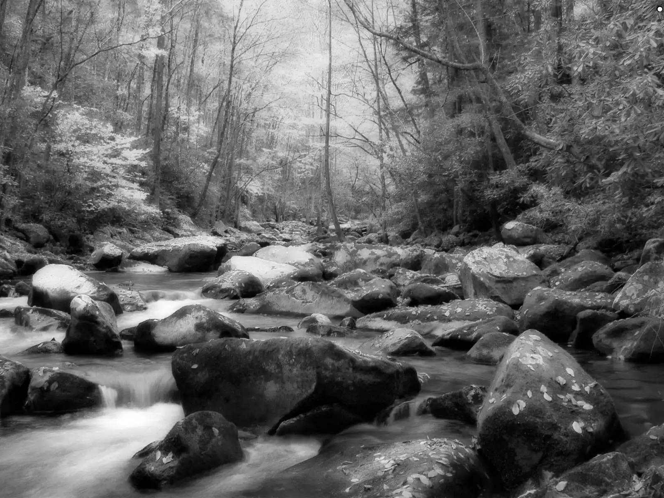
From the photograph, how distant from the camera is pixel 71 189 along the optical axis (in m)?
18.5

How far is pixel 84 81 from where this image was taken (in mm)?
23907

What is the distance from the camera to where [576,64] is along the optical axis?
5.69 meters

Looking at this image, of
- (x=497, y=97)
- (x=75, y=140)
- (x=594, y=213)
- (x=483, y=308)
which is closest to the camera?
(x=483, y=308)

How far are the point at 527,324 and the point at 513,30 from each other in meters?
13.0

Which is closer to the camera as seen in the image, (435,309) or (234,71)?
(435,309)

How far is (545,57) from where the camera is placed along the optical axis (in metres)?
8.02

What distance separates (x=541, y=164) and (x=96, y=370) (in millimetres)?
9144

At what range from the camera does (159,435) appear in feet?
15.2

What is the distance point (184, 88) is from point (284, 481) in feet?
104

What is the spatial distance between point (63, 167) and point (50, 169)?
0.39 m

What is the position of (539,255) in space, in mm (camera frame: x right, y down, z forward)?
(4434, 147, 12073)

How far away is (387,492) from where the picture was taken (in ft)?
10.2

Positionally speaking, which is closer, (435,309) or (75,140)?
(435,309)

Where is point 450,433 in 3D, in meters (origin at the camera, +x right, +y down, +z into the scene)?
(0.90, 1.40, 4.28)

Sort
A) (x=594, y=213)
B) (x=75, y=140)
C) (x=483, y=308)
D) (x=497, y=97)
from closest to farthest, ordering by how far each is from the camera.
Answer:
(x=483, y=308) → (x=594, y=213) → (x=497, y=97) → (x=75, y=140)

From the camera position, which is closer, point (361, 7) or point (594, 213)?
point (594, 213)

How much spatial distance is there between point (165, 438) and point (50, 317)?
457cm

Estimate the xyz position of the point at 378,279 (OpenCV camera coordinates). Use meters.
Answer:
(0.80, 0.53, 9.70)

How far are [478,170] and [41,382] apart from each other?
44.6 ft

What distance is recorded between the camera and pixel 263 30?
26620mm

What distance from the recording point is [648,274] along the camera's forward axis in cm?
696

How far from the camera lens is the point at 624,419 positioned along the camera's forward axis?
14.8ft
